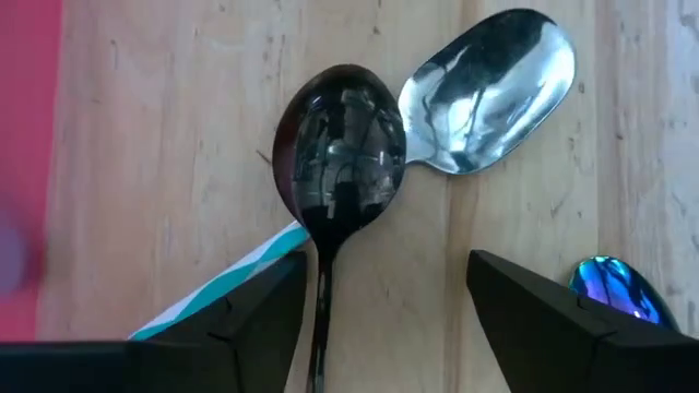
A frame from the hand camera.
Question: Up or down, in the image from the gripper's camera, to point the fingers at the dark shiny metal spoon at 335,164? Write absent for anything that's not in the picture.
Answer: up

